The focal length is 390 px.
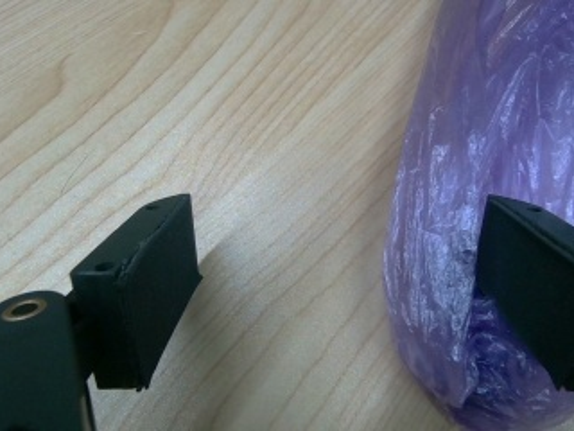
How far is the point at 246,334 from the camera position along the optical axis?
98 mm

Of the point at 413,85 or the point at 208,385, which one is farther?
the point at 413,85

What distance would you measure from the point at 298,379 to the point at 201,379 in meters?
0.023

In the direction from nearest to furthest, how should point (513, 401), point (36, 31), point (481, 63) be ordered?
point (513, 401)
point (481, 63)
point (36, 31)

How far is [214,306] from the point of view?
10.1cm

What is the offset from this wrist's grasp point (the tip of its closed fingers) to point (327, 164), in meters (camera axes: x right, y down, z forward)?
(-0.003, -0.018, 0.008)

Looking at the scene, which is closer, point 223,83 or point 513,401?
point 513,401

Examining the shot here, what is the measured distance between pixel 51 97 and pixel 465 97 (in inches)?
5.34

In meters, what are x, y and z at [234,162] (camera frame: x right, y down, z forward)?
(-0.016, -0.016, 0.121)

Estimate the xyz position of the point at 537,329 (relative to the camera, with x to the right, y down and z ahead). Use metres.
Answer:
(0.048, 0.022, 0.072)

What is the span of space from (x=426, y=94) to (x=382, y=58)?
2.9 centimetres

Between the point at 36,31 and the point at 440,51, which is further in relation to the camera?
the point at 36,31

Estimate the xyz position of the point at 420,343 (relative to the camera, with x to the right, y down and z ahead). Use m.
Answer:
(0.029, 0.027, 0.082)

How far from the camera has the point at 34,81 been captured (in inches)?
5.47

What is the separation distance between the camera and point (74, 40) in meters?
0.148

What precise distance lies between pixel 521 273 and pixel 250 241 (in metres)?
0.066

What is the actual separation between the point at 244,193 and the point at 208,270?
0.082ft

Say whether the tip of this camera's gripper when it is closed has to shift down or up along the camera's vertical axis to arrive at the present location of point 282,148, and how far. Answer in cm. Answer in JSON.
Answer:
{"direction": "up", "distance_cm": 2.3}

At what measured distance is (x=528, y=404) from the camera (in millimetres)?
74

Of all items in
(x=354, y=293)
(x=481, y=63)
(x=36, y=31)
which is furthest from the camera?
(x=36, y=31)

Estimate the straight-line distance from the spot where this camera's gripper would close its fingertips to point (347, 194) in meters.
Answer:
0.009

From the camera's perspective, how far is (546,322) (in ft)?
0.229

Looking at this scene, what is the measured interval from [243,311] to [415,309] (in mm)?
43

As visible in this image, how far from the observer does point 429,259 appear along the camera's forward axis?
0.090 m

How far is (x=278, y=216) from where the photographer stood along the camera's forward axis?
0.112 metres

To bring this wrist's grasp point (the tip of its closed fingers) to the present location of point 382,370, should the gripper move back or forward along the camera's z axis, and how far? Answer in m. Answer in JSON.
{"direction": "back", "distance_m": 0.018}

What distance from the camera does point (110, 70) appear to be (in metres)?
0.140
